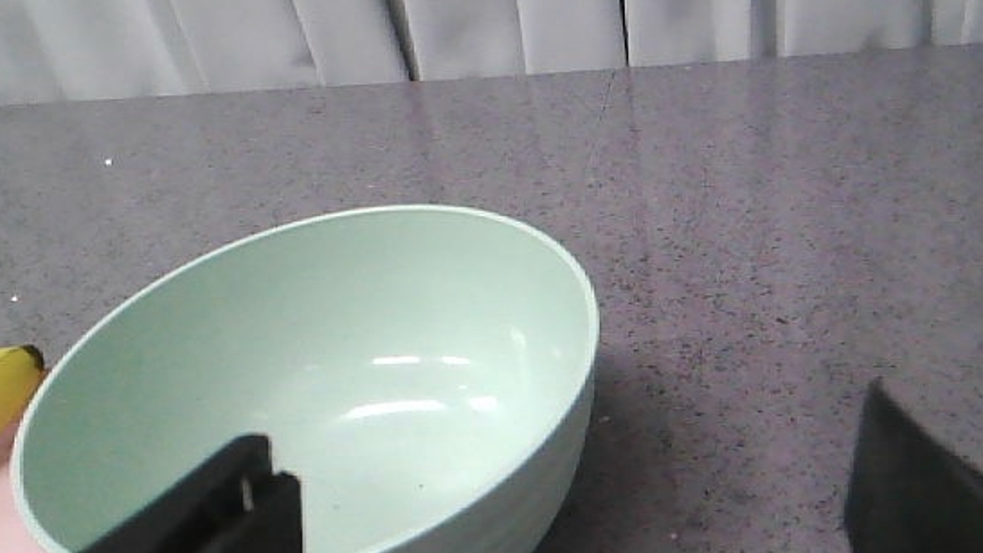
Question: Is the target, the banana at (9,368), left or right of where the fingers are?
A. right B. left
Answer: B.

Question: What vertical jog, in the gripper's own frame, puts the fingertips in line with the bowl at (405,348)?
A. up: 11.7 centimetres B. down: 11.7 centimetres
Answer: B.

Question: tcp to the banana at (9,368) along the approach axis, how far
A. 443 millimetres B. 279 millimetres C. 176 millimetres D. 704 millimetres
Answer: B.

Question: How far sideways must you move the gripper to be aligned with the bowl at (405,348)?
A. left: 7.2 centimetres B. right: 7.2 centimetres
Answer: A.

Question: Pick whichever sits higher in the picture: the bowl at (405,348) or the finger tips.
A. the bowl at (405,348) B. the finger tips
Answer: A.

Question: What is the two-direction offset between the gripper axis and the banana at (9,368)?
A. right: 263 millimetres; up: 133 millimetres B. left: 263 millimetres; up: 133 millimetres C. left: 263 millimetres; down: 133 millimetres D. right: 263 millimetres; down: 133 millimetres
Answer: C.

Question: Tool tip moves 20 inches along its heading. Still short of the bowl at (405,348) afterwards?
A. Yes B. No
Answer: B.

